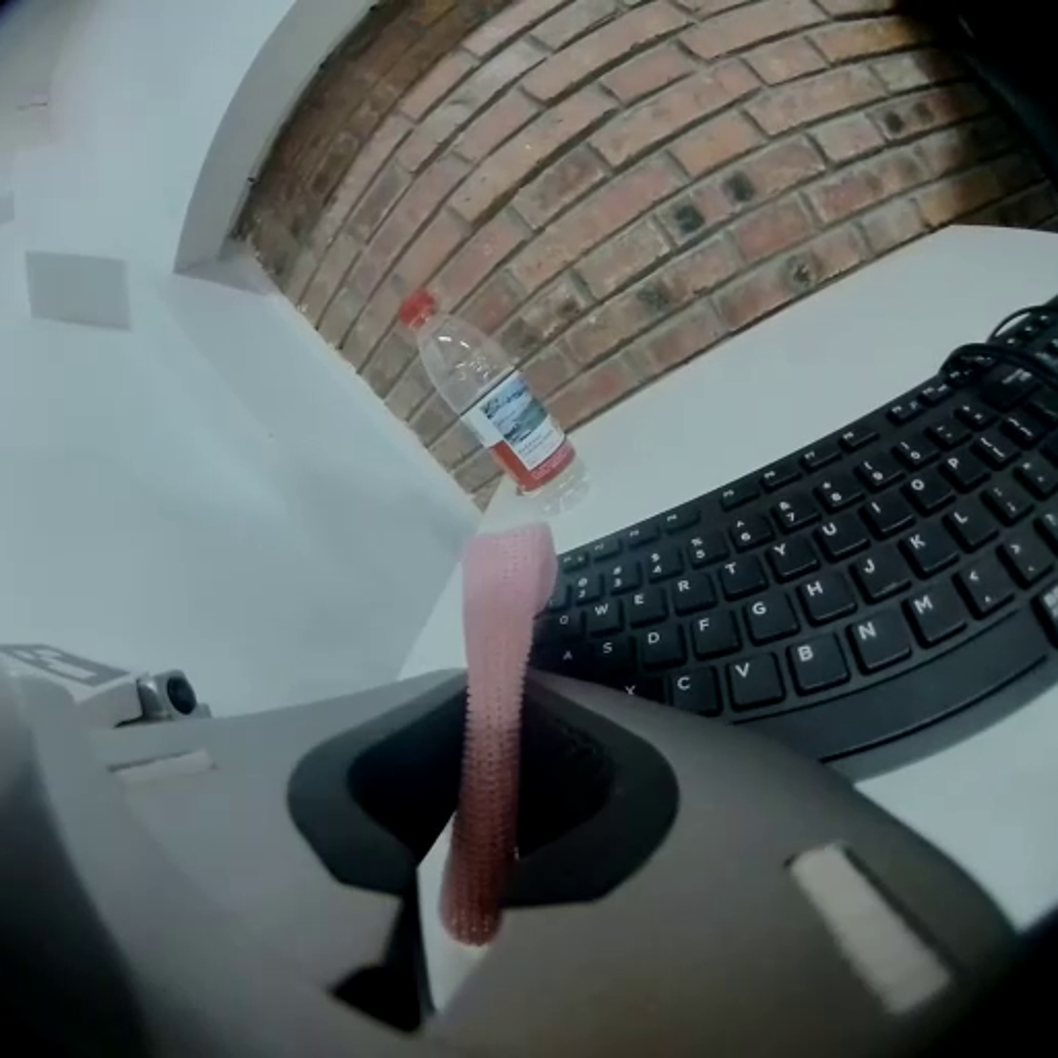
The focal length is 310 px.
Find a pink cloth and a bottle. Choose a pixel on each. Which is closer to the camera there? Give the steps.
Pink cloth: pixel (496, 674), depth ≈ 8.4 cm
Bottle: pixel (468, 364), depth ≈ 23.1 cm
Depths: 8.4 < 23.1
Closer to the camera: pink cloth
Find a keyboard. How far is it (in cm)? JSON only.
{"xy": [749, 627], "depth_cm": 8.2}
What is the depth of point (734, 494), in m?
0.118
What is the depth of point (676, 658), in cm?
9.3
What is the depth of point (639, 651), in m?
0.106
